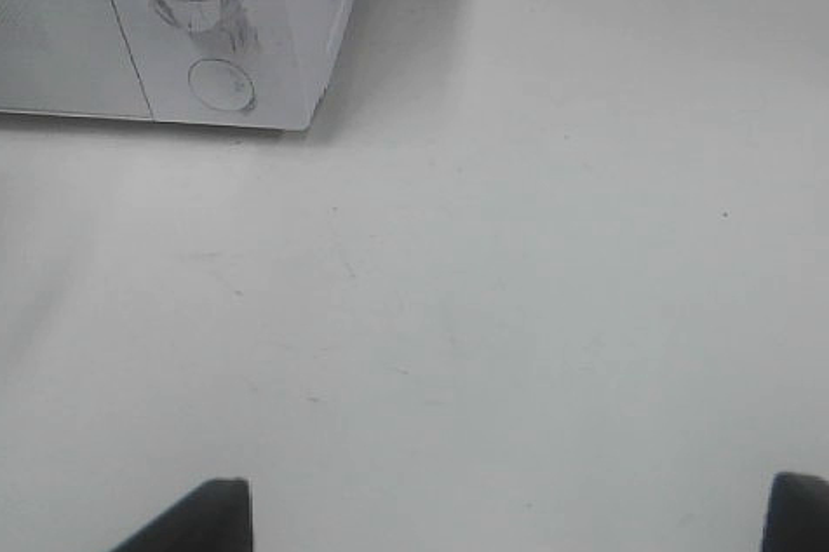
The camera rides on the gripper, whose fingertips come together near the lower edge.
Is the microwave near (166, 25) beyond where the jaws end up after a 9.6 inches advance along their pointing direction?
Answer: yes
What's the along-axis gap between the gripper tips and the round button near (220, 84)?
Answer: 41.1 centimetres
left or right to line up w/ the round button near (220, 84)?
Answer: left
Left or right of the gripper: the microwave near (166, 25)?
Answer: left
